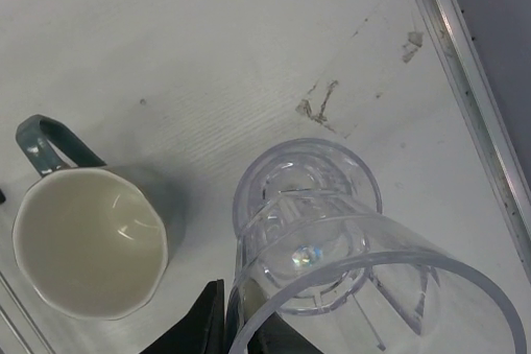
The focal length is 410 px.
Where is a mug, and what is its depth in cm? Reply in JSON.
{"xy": [98, 229], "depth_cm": 28.1}
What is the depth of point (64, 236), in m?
0.232
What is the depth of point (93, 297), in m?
0.230
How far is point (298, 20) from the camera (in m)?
0.292
